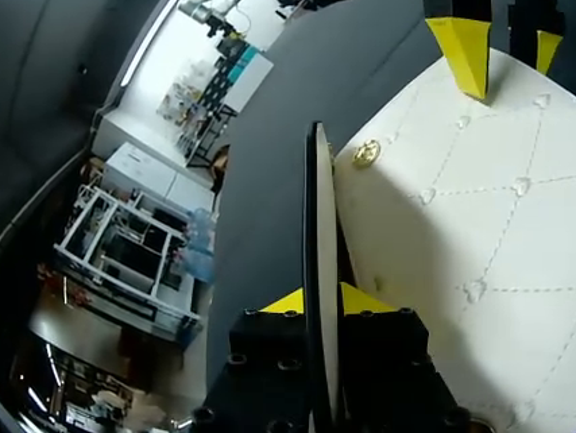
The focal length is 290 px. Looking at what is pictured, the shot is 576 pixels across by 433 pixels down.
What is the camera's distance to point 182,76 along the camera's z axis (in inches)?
188.03

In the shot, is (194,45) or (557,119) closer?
(557,119)

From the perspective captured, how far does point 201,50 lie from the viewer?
451.1 cm

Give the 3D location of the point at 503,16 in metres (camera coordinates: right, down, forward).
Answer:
(0.198, -0.185, 0.160)

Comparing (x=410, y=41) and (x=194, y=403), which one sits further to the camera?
(x=194, y=403)

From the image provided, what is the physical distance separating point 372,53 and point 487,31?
13.05 inches

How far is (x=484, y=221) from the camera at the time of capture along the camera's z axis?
89mm

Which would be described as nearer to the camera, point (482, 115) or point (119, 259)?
point (482, 115)

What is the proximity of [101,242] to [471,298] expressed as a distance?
412.3 centimetres

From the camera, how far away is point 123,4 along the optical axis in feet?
11.444

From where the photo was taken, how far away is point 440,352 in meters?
0.083

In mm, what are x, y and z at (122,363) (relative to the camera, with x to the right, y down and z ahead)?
(-2761, 2435, 3627)

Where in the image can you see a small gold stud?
(364,153)

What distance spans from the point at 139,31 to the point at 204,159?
9.367 ft

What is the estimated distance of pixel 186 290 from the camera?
3.669m

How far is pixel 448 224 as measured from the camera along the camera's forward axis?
10.3 centimetres

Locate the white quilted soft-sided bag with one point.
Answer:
[544,243]

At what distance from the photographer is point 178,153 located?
5.294 m

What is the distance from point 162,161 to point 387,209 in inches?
220.59
